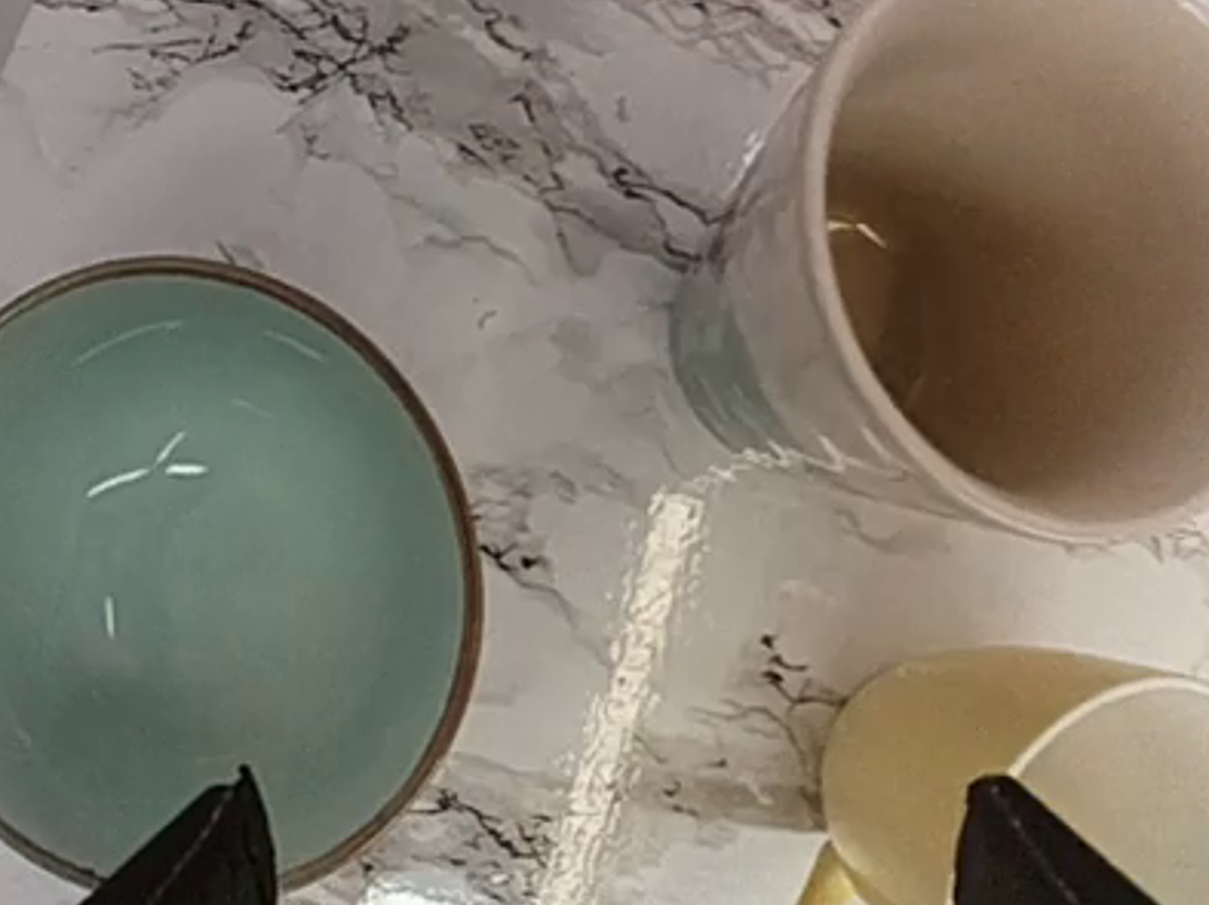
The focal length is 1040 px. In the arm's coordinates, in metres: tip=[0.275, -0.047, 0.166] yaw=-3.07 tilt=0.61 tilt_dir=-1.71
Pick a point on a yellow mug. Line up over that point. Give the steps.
Yellow mug: pixel (1152, 762)
Spot straight below the gripper: (520, 624)
Gap right in the image ≈ 0.127 m
Gap up in the image ≈ -0.030 m
Image right, in the arm's axes = (cos(yaw), sin(yaw)) = (cos(-3.07), sin(-3.07)) = (-0.997, -0.072)
Image up, in the arm's axes = (-sin(yaw), cos(yaw)) = (0.072, -0.997)
Move = gap right × image right + gap up × image up = 0.127 × (-0.997, -0.072) + (-0.030) × (0.072, -0.997) = (-0.129, 0.021) m
New position = tip + move = (0.275, -0.047) + (-0.129, 0.021) = (0.146, -0.026) m
Length of the move = √((-0.129)² + 0.021²) = 0.131 m
Lined up already (within 0.02 m)? 0.131 ≥ 0.02, so no
